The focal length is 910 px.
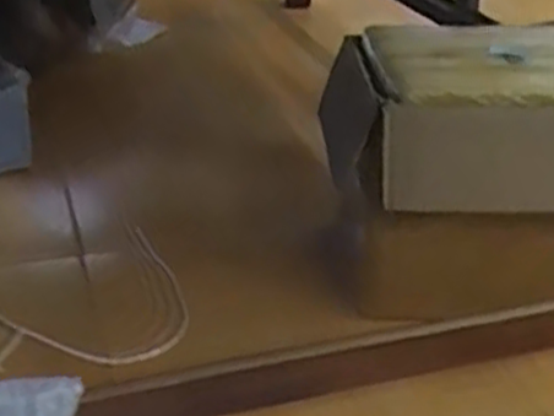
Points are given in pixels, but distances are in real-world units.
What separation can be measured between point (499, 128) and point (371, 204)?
147 mm

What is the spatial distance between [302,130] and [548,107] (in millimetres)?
658

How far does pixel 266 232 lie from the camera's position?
58.04 inches

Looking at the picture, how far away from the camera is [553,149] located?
921 mm

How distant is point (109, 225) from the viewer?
144.1 cm

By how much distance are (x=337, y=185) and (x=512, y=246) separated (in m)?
0.19

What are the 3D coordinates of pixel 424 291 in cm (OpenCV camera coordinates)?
(15.6, 8.8, 97.1)

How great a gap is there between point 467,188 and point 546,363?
0.23m

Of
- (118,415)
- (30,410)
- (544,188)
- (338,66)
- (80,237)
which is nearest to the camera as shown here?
(30,410)

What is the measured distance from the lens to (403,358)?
0.70 metres

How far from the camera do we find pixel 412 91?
91.9 cm

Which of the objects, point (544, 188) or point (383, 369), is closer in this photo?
point (383, 369)

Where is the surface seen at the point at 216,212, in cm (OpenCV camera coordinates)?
(-9.9, 0.8, 147.9)

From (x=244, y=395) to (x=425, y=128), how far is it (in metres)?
0.38

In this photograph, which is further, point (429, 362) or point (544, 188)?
point (544, 188)

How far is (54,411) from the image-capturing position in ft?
1.73

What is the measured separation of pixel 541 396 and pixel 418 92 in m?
0.33

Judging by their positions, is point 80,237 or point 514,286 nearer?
point 514,286

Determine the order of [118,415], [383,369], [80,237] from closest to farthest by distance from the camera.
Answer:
[118,415]
[383,369]
[80,237]

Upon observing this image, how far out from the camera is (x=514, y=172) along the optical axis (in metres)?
0.92

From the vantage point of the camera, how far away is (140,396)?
0.63 metres

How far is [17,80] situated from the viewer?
5.049 feet

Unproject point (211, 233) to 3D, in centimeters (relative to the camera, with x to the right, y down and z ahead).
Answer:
(-10.6, 4.1, 145.9)
